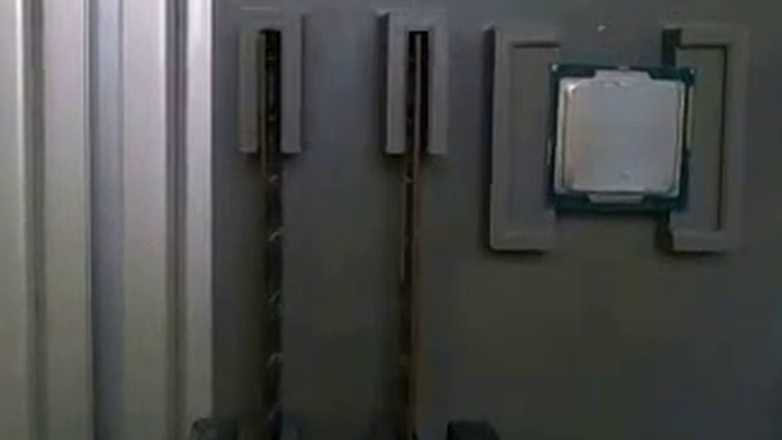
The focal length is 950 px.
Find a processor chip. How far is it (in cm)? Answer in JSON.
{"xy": [618, 115], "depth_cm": 23.8}
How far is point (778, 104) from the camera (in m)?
0.25
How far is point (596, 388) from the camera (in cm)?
25.6
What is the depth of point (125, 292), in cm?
26.4
